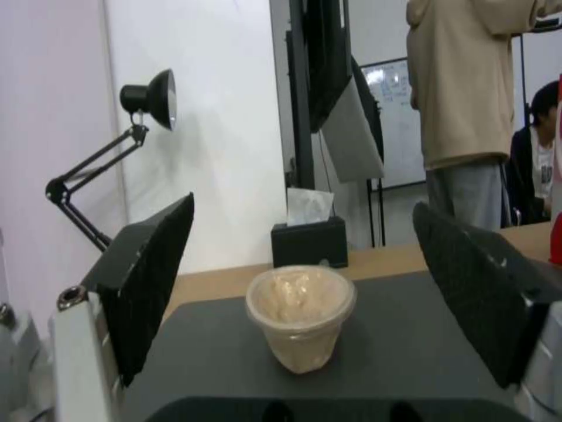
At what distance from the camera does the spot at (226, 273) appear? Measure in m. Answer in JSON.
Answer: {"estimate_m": 0.884}
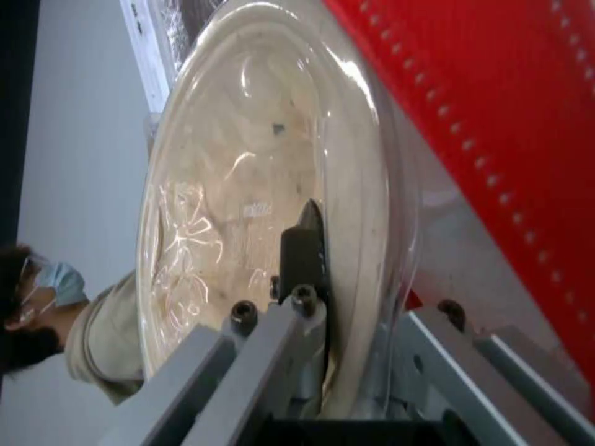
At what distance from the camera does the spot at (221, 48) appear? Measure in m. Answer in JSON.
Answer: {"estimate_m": 0.166}
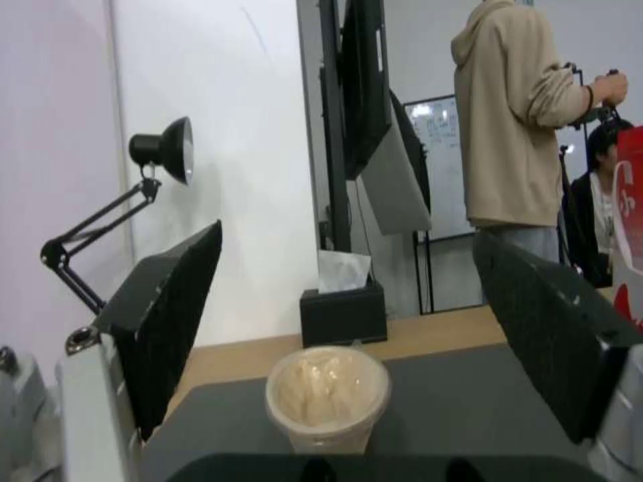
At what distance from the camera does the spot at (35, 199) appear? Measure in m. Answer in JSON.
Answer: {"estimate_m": 0.915}
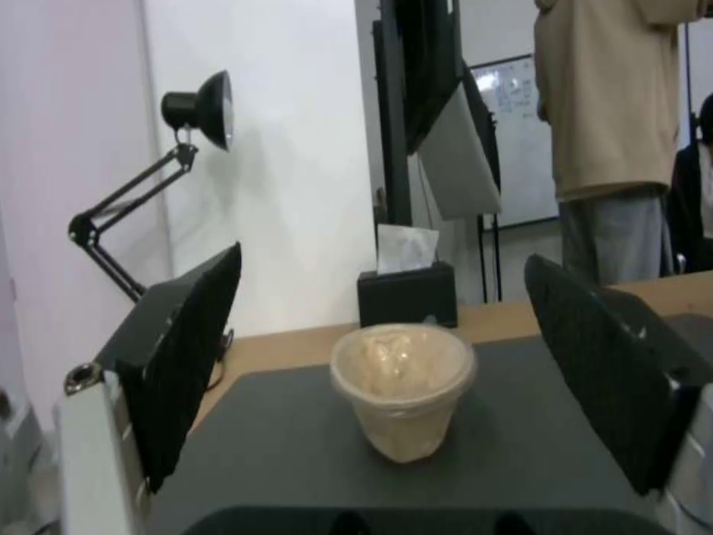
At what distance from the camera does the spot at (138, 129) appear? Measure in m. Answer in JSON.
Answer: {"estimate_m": 0.904}
